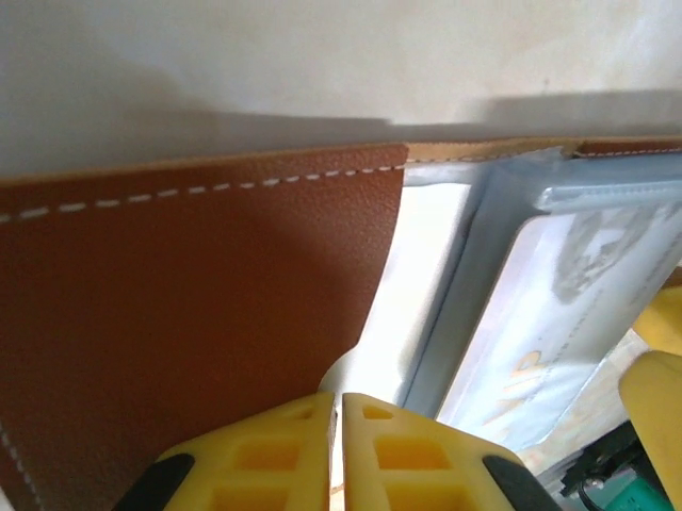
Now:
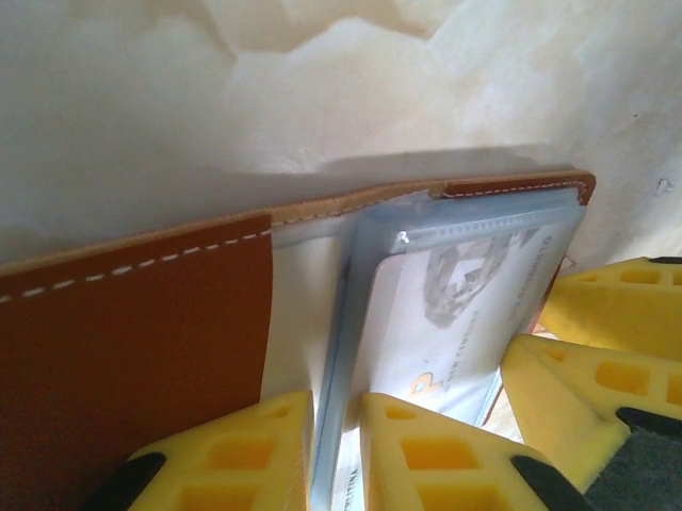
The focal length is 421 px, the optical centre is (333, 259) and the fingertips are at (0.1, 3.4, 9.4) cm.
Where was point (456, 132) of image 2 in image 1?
[598, 68]
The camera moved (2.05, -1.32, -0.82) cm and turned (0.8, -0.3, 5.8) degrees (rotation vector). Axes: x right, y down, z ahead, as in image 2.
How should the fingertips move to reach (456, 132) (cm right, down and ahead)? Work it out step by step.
Same point in image 1: (598, 68)
Lens distortion: small
Corrected for the turn = (598, 68) rotated by (-0.8, 0.3, -5.8) degrees = (579, 49)
Disparity in x = 579 - 456 = 123 px
Pixels from centre = 579 - 333 = 246 px
Depth = (focal length * move right - pixels from centre * move ahead) / disparity = (421 * 2.05 - 246 * (-0.82)) / 123 = (863.05 - (-201.72)) / 123 = 1064.77 / 123 = 8.7 cm
Right of the camera = (x - centre x) * depth / focal length = (456 - 333) * 8.7 / 421 = 2.5 cm
Down from the camera = (y - centre y) * depth / focal length = (132 - 259) * 8.7 / 421 = -2.6 cm
From the fingertips = (right, down, depth) - fingertips = (2.5, -2.6, 8.7) - (0.1, 3.4, 9.4) = (2.4, -6.0, -0.7) cm
Between the fingers? no
